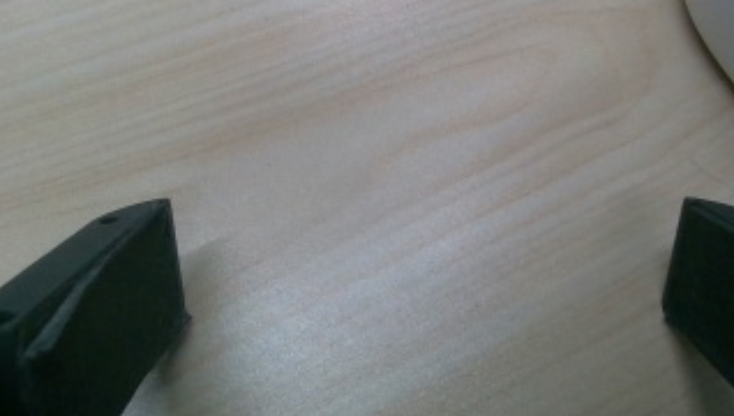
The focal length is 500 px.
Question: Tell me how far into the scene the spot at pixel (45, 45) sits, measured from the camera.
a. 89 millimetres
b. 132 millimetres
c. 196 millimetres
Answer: b

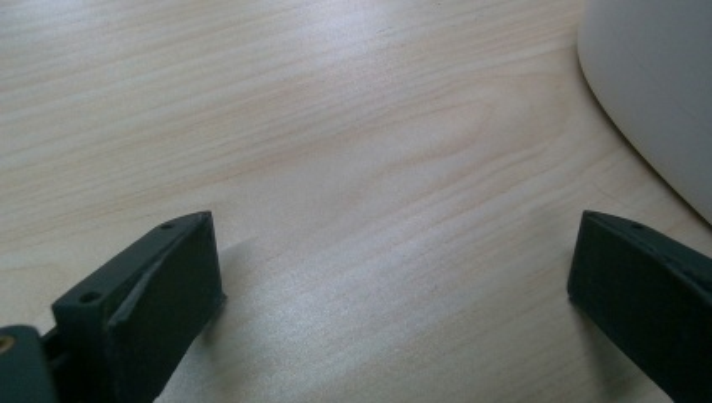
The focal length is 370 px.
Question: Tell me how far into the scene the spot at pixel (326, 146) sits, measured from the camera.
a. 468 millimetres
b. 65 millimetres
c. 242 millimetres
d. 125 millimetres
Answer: d

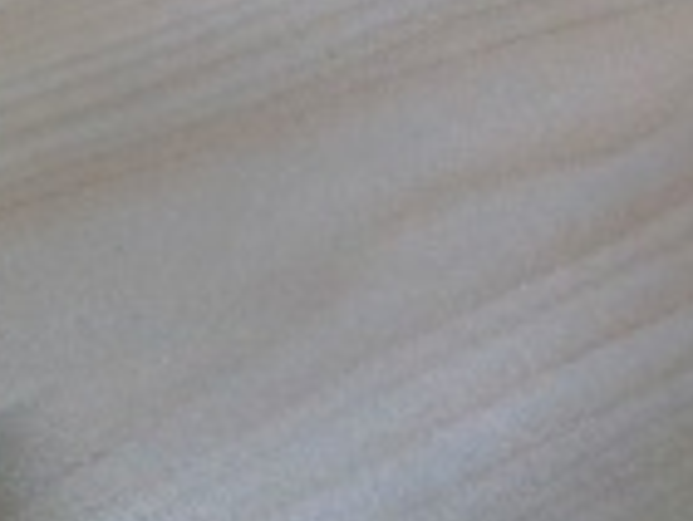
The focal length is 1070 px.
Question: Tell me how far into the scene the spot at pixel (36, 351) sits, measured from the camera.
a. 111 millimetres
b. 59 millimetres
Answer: a

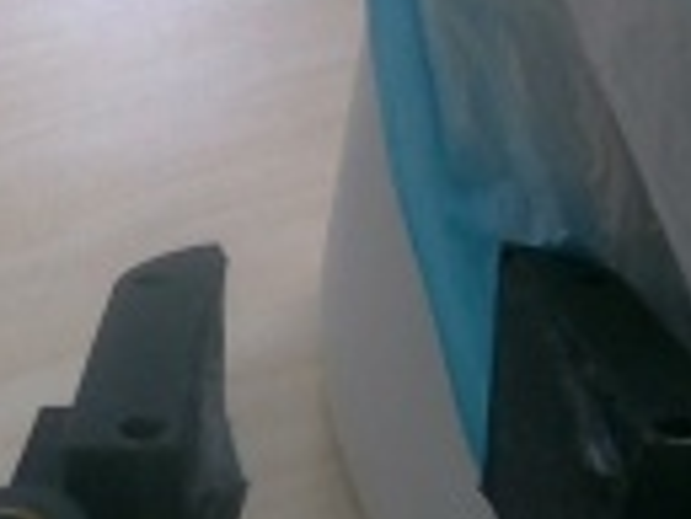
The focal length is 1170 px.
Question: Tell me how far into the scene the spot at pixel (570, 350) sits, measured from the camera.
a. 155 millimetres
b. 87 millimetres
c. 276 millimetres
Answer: b

